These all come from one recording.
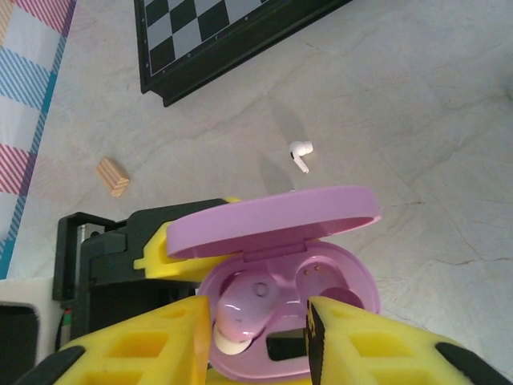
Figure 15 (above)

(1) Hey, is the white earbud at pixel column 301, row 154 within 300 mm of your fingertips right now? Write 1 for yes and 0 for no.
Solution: 1
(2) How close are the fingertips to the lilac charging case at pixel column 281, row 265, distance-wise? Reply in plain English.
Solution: Distance from the fingertips to the lilac charging case at pixel column 281, row 265: 16 mm.
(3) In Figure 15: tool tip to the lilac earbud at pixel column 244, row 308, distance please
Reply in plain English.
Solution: The lilac earbud at pixel column 244, row 308 lies roughly 4 mm from the fingertips.
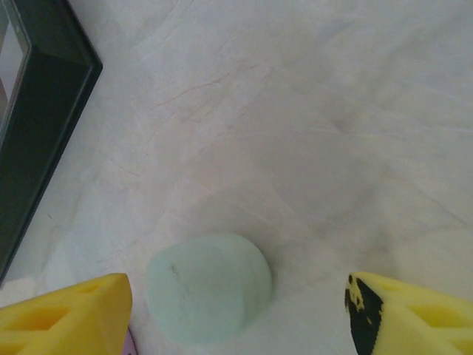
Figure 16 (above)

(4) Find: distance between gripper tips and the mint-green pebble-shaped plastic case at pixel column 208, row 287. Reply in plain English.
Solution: Measured at the fingertips, my distance to the mint-green pebble-shaped plastic case at pixel column 208, row 287 is 17 mm.
